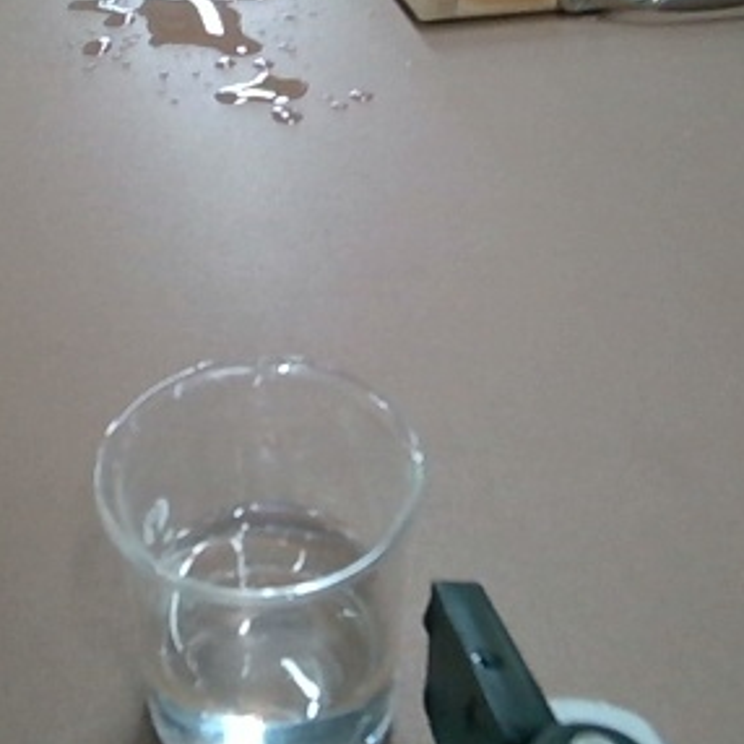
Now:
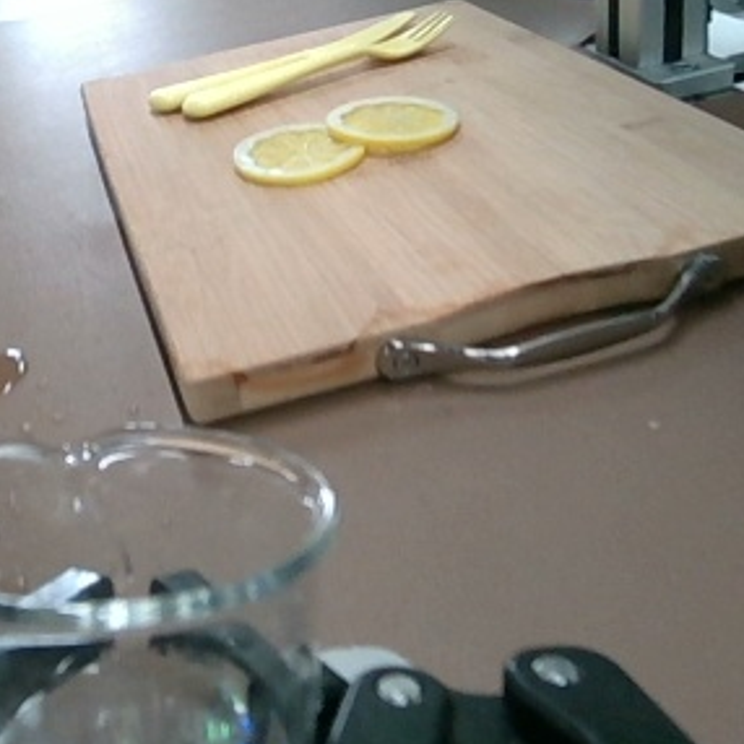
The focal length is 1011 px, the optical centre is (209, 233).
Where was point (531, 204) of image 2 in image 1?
out of view
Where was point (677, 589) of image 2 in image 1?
out of view
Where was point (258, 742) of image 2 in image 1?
on the gripper
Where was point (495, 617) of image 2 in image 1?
[640, 119]
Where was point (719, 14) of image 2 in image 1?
out of view
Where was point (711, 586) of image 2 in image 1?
out of view
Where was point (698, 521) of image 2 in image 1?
out of view
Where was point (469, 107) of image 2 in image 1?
out of view
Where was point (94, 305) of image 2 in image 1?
out of view
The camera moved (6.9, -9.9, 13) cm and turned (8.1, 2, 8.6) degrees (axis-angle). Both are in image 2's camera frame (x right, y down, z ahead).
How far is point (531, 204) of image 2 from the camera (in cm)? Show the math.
Match in image 1: out of view, so can't triangulate
Depth by eye ≈ 36.4 cm
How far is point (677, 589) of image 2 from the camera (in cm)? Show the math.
Match in image 1: out of view, so can't triangulate
Depth by eye ≈ 22.7 cm
